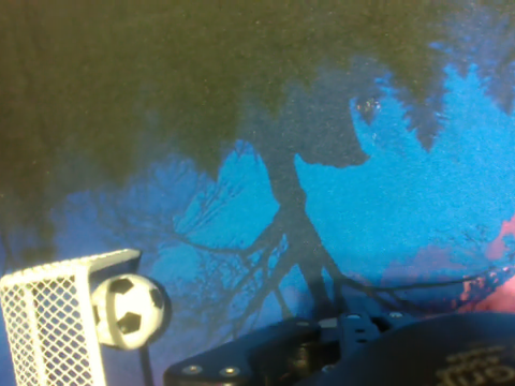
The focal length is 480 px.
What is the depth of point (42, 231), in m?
0.26
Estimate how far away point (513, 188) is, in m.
0.23
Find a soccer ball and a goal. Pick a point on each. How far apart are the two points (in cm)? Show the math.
Soccer ball: at (130, 300), depth ≈ 22.1 cm
Goal: at (44, 293), depth ≈ 20.9 cm
Difference in the image plane ≈ 3.4 cm
Depth difference = 22.1 − 20.9 = 1.2 cm
Distance = √(difference in the image plane² + depth difference²) = √(3.4² + 1.2²) = 3.6 cm
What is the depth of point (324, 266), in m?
0.24
